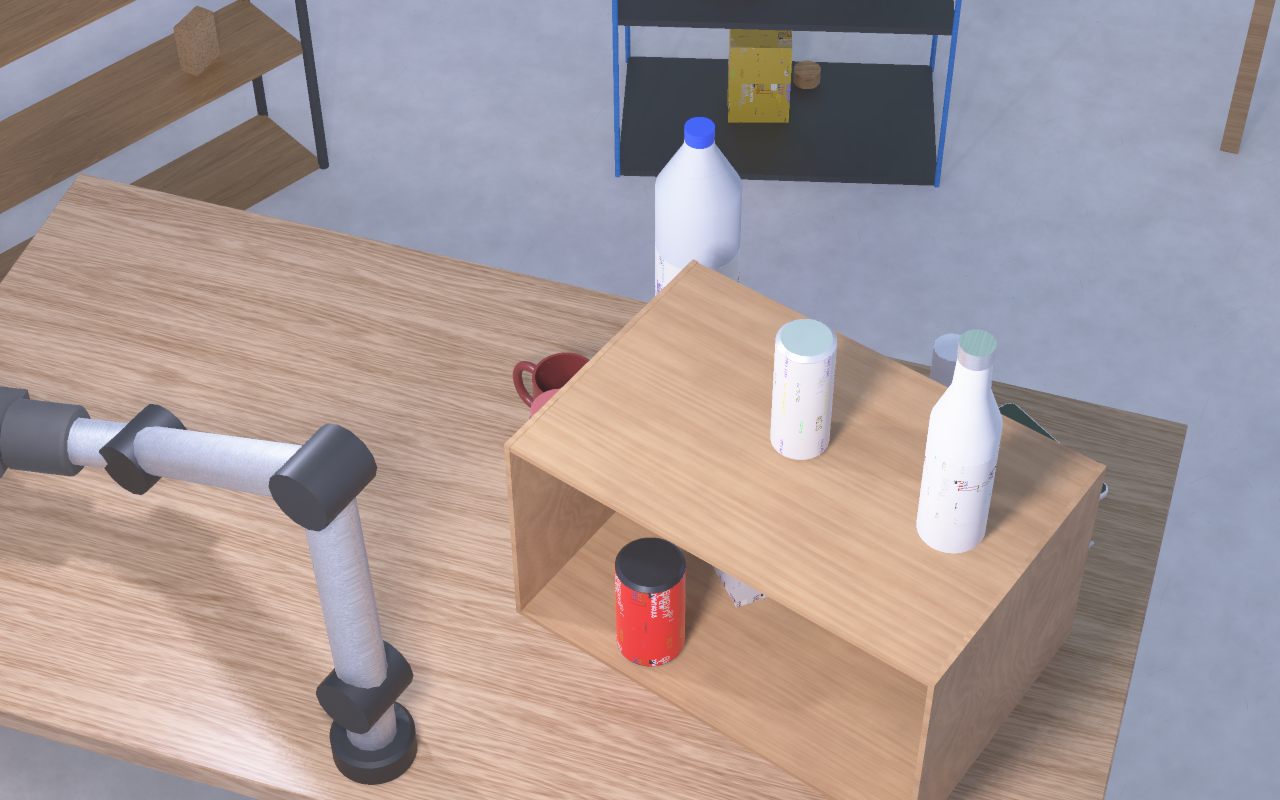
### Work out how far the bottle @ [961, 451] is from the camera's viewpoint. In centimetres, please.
~191 centimeters

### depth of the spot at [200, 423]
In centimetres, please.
~245 centimeters

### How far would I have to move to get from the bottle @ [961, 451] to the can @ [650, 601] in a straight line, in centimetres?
~38 centimeters

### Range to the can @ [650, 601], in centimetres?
~215 centimeters

